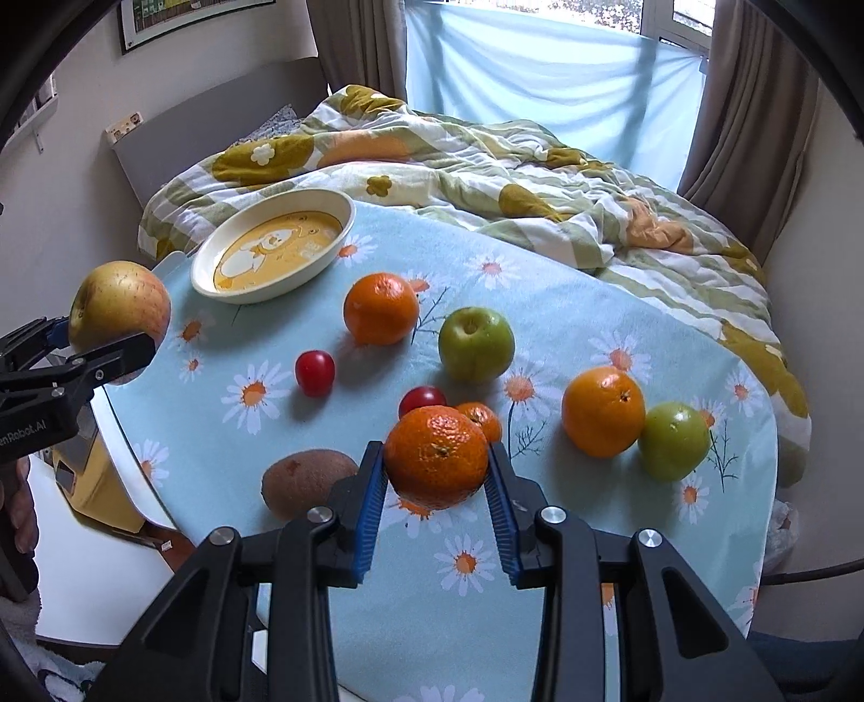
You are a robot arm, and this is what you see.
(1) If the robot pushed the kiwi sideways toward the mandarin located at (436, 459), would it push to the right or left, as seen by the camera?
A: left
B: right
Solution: B
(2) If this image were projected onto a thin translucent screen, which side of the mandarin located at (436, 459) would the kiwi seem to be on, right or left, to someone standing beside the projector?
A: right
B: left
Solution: B
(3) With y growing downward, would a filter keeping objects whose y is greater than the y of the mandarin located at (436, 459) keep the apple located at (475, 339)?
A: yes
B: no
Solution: B
